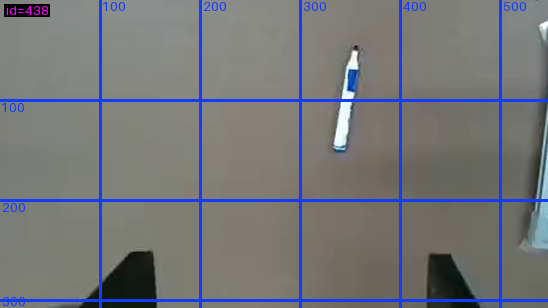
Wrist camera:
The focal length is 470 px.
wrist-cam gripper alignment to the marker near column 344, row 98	right 3 centimeters; up 1 centimeter
